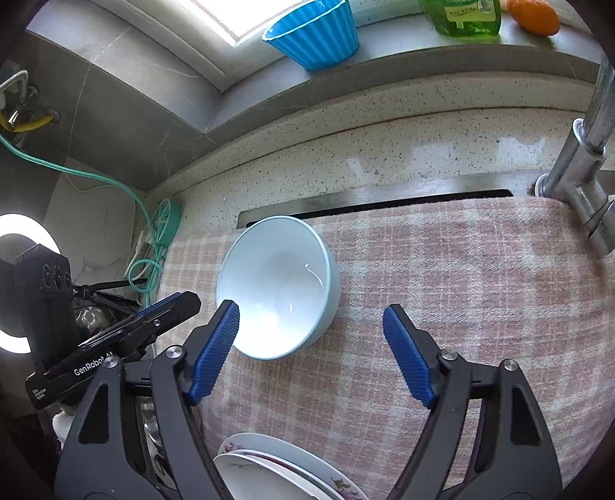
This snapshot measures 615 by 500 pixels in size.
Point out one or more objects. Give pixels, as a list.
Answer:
- ring light [15, 285]
- steel bowl [152, 427]
- chrome tap [580, 169]

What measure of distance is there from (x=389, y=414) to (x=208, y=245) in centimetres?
30.3

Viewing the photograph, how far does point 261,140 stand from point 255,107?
0.056m

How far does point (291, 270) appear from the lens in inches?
7.96

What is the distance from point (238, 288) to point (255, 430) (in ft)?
0.557

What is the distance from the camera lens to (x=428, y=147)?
0.724 feet

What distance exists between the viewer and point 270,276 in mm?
207

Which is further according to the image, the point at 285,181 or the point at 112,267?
the point at 112,267

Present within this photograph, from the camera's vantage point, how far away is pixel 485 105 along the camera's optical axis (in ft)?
0.589

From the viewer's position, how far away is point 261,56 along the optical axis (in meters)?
0.283

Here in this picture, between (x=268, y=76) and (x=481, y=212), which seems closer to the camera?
(x=481, y=212)

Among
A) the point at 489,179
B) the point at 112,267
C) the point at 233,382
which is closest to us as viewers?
the point at 489,179

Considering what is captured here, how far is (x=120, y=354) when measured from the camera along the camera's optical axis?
0.353 feet

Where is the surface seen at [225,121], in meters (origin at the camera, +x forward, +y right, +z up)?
(0.301, -0.120, 0.181)

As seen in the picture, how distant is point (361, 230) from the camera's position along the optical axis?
206 mm

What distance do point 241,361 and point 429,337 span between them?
214 mm

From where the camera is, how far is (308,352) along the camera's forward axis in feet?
0.645

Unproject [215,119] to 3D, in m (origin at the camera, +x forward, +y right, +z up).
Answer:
(0.323, -0.147, 0.201)
